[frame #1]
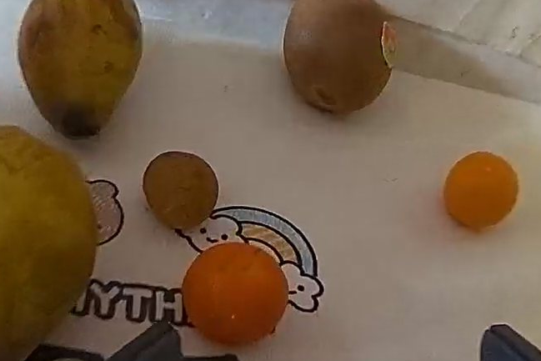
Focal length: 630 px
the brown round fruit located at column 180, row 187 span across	2.7 cm
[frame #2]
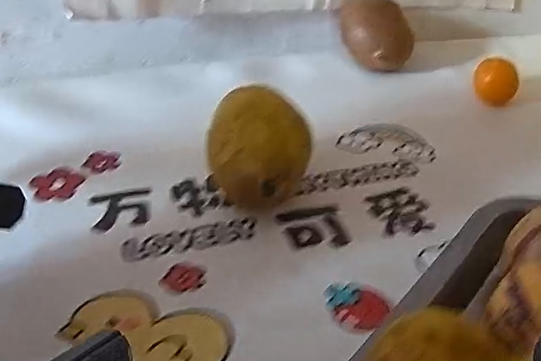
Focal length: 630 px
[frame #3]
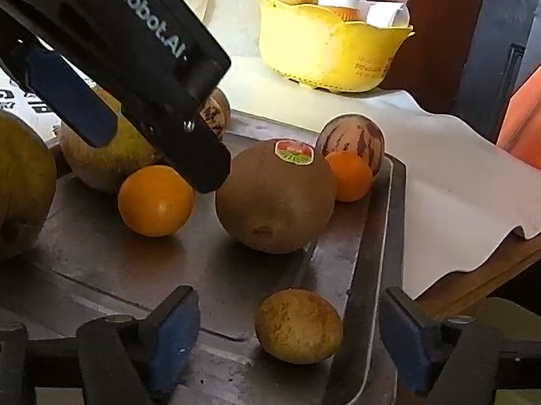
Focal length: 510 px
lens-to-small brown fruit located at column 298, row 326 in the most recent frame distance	16.0 cm
